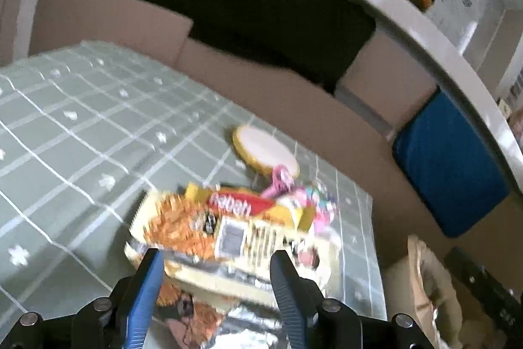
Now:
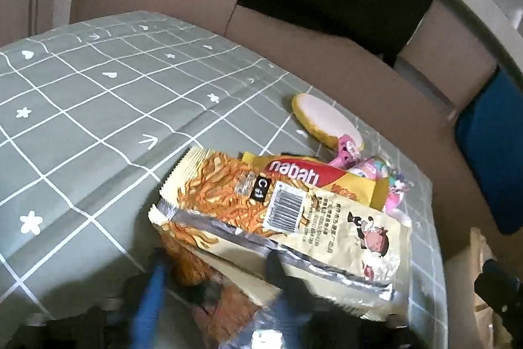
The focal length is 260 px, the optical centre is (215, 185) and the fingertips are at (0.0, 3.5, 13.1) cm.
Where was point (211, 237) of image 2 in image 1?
[175, 265]
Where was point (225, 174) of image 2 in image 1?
[181, 213]
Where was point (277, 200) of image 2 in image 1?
[224, 232]
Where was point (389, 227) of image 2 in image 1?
[319, 245]
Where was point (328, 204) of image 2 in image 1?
[266, 232]
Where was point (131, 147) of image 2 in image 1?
[93, 187]
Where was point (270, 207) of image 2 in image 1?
[219, 238]
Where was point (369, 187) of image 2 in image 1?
[296, 214]
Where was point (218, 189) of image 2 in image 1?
[176, 226]
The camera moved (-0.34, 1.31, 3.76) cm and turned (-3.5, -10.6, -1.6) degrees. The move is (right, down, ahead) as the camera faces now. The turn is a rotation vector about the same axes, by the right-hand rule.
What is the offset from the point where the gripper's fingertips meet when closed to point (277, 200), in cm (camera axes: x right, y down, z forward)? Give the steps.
Same point in image 1: (224, 232)
Lens distortion: too large to triangulate
Depth ≈ 15.0 cm
Right of the camera = (x - centre x) × depth / focal length = (277 - 215) × 15.0 / 260 = 3.6 cm
Down from the camera = (y - centre y) × depth / focal length = (200 - 185) × 15.0 / 260 = 0.9 cm
From the fingertips = (right, down, depth) - fingertips = (3.6, 0.9, 15.0) - (0.0, 3.5, 13.1) = (3.6, -2.6, 1.9) cm
Is that point where the fingertips would close? no
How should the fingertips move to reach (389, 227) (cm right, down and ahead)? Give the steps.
Same point in image 1: (319, 245)
Lens distortion: too large to triangulate
Depth ≈ 14.8 cm
Right of the camera ≈ 12.1 cm
Down from the camera ≈ 2.9 cm
From the fingertips = (right, down, depth) - fingertips = (12.1, 2.9, 14.8) - (0.0, 3.5, 13.1) = (12.1, -0.6, 1.7) cm
Is that point where the fingertips would close? no
